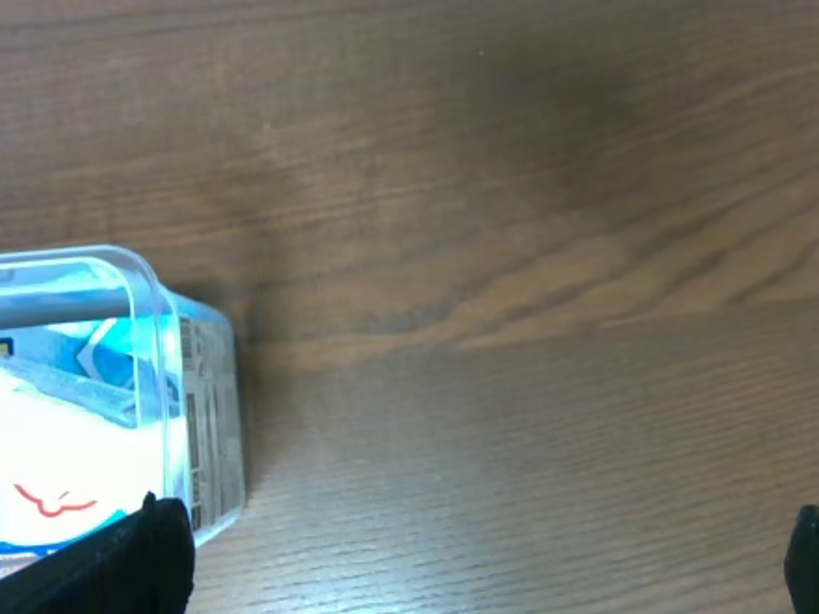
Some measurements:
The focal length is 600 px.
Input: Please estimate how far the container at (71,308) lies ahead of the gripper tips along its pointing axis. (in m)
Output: 0.177 m more.
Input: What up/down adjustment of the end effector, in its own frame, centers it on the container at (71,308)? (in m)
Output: Shift 0.032 m down.
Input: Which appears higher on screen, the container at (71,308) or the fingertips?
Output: In the 2D image, the container at (71,308) appears higher than the fingertips.
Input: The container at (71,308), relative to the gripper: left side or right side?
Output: That's left.
